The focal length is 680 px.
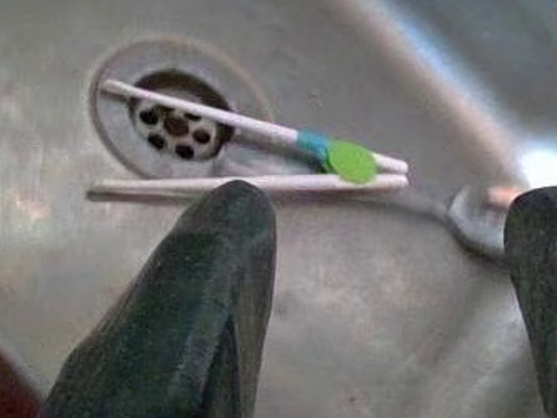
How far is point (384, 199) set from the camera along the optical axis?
0.330 m

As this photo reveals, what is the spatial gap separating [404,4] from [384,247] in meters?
0.140

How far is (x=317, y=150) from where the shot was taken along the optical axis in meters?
0.321

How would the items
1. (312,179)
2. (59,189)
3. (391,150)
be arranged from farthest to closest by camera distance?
1. (391,150)
2. (312,179)
3. (59,189)

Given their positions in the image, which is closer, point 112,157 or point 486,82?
point 112,157

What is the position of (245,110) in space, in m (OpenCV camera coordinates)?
(-0.015, -0.047, 0.322)

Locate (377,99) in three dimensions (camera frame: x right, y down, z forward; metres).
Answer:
(0.055, -0.060, 0.359)

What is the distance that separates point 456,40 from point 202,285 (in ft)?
1.042

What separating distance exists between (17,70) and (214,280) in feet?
0.801

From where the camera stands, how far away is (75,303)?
0.835ft

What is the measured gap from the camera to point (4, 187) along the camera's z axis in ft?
0.864

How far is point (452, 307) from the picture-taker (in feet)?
1.024

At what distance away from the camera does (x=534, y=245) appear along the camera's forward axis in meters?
0.090

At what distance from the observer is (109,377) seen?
6.4 cm

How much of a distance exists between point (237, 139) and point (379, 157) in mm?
74

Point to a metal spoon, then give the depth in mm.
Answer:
[484,218], 342 mm

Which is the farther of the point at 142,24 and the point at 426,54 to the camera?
the point at 426,54

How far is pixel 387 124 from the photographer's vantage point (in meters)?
0.353
